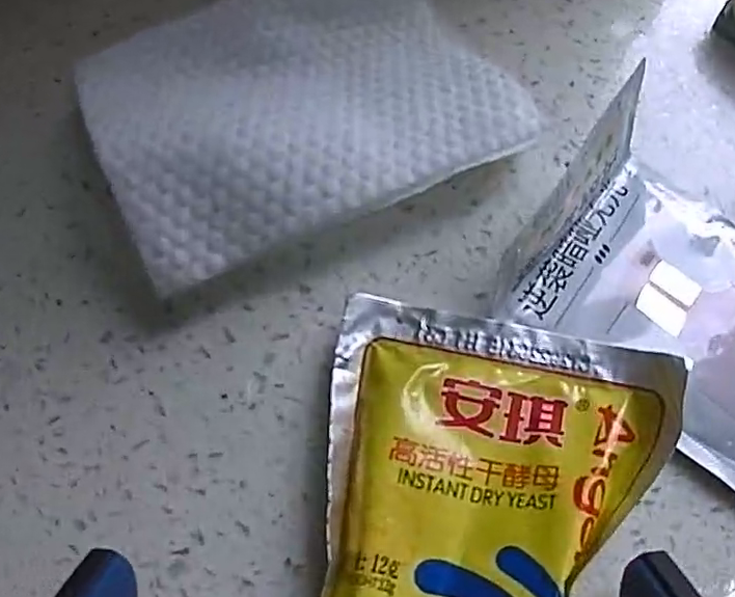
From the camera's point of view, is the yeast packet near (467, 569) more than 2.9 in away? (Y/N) Y
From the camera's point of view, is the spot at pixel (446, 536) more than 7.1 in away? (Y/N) N
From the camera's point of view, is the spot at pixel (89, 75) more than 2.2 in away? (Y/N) Y
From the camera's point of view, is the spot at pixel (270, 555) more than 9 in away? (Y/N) N
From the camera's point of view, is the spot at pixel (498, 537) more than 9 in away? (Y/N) N
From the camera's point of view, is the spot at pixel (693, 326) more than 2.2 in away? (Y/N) Y
